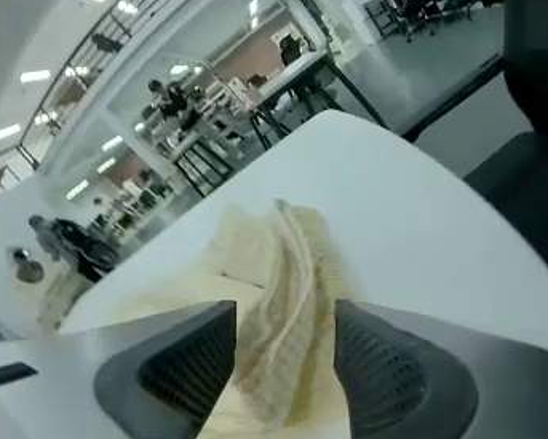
Tell me if the point at (74,91) is nearer to the camera than 10 m. Write 1 for yes and 0 for no. -> 1
depth of the point at (90,69)
Give it in m. -> About 3.83 m from the camera.
Estimate, in the real 3D scene, the distance from the point at (74,91) to the point at (459,26). Give it in m. -> Roughly 6.93 m.
Which is nearer in depth, the point at (280,155) or the point at (186,147)? -> Going with the point at (280,155).
